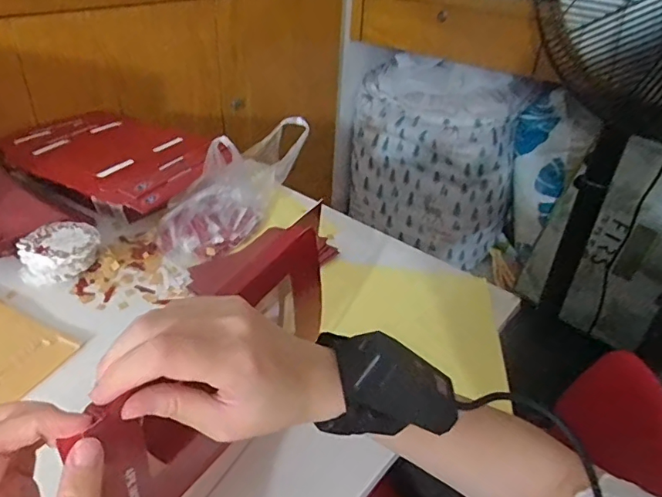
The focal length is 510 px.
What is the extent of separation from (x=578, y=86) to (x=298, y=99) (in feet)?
2.643

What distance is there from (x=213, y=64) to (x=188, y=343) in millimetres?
965

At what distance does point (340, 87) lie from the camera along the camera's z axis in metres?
1.507

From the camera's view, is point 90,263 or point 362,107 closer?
point 90,263

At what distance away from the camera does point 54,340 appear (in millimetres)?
519

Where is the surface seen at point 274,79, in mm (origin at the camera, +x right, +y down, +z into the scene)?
(-151, -450, 1342)

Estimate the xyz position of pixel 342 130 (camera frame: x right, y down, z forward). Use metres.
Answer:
(0.035, -0.366, 1.562)

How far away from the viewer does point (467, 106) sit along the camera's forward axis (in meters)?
1.397

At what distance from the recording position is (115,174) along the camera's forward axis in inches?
27.04

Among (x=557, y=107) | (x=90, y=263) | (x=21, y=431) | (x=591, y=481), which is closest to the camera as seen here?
(x=21, y=431)

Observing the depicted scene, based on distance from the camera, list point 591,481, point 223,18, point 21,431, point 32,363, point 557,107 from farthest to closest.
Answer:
point 557,107
point 223,18
point 32,363
point 591,481
point 21,431

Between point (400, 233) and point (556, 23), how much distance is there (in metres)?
0.902

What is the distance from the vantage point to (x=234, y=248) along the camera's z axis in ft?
2.221

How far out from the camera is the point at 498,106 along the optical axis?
1337mm

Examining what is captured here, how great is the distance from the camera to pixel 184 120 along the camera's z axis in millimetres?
1043

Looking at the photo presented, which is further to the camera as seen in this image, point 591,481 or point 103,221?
point 103,221

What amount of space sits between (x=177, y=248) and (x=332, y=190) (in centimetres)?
102.5

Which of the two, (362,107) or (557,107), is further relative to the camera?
(362,107)

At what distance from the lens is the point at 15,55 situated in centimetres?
77.1

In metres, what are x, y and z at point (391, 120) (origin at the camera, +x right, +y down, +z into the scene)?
(0.174, -0.368, 1.455)

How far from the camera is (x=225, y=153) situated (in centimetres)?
61.5

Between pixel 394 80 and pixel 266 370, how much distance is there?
138.8cm

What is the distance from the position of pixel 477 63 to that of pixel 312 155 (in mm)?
540
